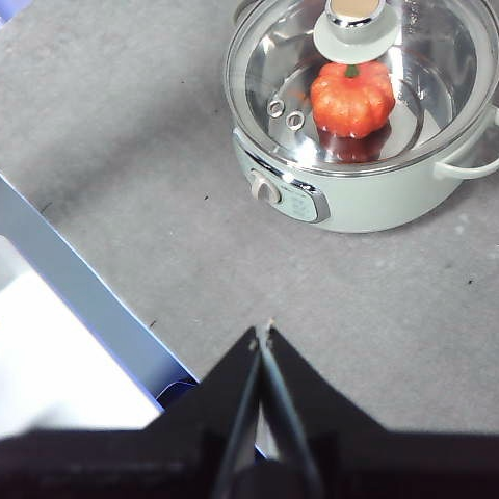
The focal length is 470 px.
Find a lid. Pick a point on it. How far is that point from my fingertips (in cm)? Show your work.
Where the fingertips would meet: at (261, 338), depth ≈ 13.4 cm
Lid: at (444, 57), depth ≈ 45.5 cm
Forward = object depth - fingertip depth = 45.5 - 13.4 = 32.1 cm
Right of the fingertips ≈ 17.6 cm
Down from the fingertips ≈ -21.0 cm
Total distance = √(forward² + right² + down²) = √(32.1² + 17.6² + (-21.0)²) = 42.2 cm
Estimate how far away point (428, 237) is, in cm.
48.4
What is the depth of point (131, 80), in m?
0.646
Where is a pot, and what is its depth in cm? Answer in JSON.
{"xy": [376, 182], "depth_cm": 38.1}
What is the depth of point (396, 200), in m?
0.411
